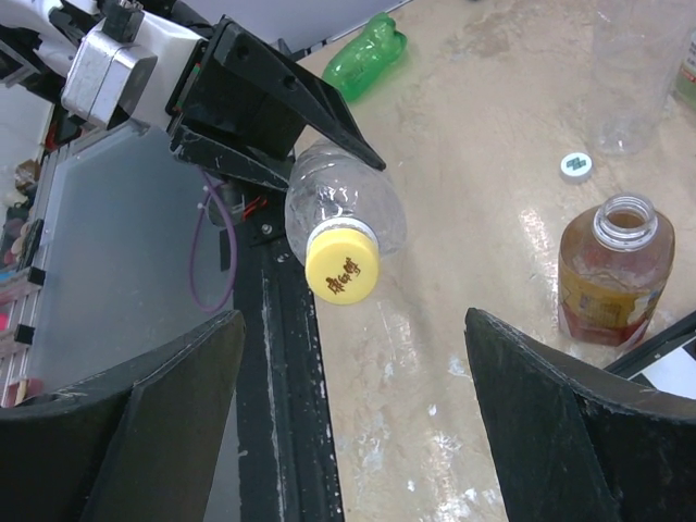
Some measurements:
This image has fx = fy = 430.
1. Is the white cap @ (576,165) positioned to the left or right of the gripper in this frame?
The answer is right.
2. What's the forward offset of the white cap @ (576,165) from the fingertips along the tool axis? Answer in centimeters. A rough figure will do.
Approx. 27 centimeters.
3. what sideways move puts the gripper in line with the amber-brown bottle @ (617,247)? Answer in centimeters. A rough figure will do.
15 centimeters right, roughly.
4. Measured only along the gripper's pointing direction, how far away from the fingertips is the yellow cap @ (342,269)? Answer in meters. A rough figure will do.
That'd be 0.02 meters.
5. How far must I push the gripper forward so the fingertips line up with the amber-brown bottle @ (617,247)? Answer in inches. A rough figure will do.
Looks like 3 inches.
